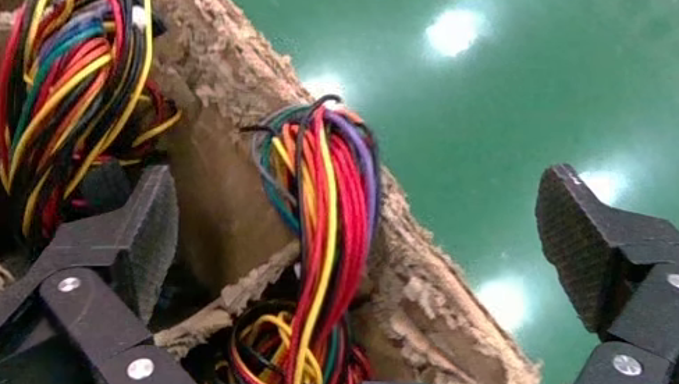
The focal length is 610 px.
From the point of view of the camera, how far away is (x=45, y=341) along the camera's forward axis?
94 millimetres

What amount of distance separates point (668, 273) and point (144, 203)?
0.101 meters

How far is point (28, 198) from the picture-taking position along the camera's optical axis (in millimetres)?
160

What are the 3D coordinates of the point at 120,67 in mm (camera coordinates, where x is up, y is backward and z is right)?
(32, -152, -56)

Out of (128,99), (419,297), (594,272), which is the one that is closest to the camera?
(594,272)

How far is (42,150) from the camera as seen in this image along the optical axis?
15.0cm

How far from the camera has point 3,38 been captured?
0.585ft

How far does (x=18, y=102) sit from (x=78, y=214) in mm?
56

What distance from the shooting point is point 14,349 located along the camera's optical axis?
9.2cm

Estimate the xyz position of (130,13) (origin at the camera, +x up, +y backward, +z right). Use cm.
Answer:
(4.7, -15.4, -5.5)

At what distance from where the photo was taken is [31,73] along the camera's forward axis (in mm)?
152

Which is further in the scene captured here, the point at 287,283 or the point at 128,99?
the point at 287,283

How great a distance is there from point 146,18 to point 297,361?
0.103m

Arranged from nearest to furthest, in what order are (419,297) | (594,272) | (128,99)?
(594,272)
(128,99)
(419,297)

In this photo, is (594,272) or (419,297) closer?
(594,272)

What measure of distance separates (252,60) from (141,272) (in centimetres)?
9.6

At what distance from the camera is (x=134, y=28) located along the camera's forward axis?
0.157m

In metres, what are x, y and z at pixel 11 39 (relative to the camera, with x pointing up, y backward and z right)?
(0.038, -0.146, -0.082)

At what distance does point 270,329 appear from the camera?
0.207m

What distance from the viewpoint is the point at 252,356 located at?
0.201 metres

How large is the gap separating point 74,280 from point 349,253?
0.089 meters

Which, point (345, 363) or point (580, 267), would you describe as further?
point (345, 363)

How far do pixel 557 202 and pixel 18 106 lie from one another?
0.141 metres
